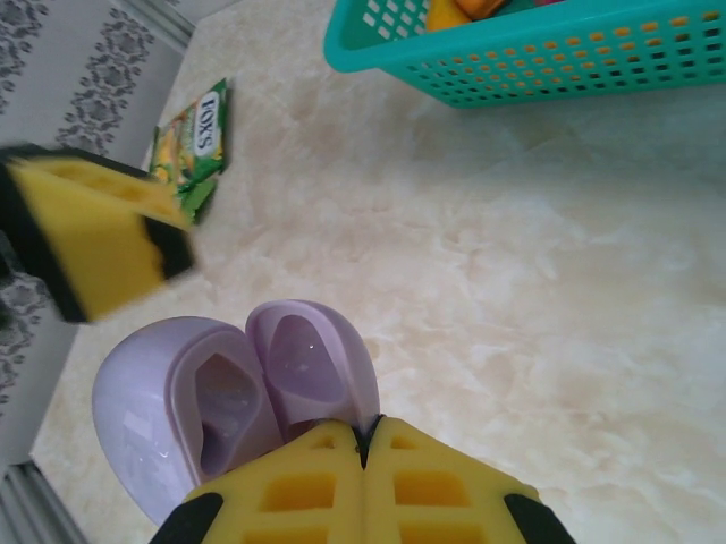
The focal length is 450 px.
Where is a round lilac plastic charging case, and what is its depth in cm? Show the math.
Location: (197, 396)
Edge pixels: (102, 448), (356, 332)
Apparent size = √((356 − 102)² + (448 − 332)²) = 279 px
Physical size ≈ 4.9 cm
Depth = focal length × physical size / apparent size = 450 × 4.9 / 279 = 7.9 cm
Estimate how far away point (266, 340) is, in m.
0.083
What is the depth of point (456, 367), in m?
0.280
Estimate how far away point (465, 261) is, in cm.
29.7
